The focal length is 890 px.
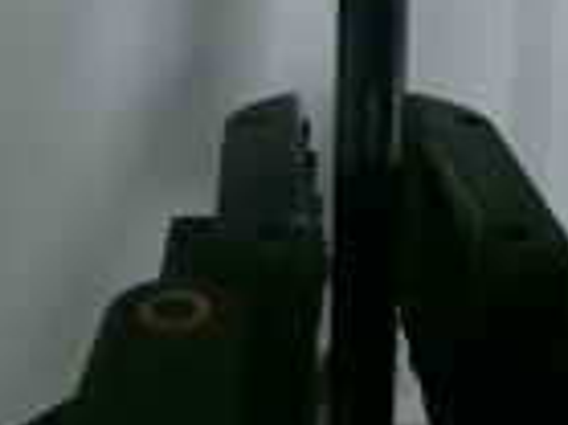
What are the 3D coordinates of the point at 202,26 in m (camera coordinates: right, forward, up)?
(-0.014, 0.154, 0.033)

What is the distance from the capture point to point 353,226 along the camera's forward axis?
91mm

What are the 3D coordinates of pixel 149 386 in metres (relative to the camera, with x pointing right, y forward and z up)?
(-0.010, 0.066, -0.012)

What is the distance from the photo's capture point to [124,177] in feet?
0.522

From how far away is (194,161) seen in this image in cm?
15.9

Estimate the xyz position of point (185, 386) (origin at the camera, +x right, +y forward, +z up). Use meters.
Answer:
(-0.007, 0.065, -0.012)

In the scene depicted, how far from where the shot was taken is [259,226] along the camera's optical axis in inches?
3.22

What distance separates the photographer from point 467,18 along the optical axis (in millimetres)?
155

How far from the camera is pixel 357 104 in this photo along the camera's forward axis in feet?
0.292

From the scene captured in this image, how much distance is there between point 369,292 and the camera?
0.299 feet

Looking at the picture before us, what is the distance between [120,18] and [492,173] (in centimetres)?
8.8

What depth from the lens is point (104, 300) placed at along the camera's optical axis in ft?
0.537

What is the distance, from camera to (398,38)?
0.287ft
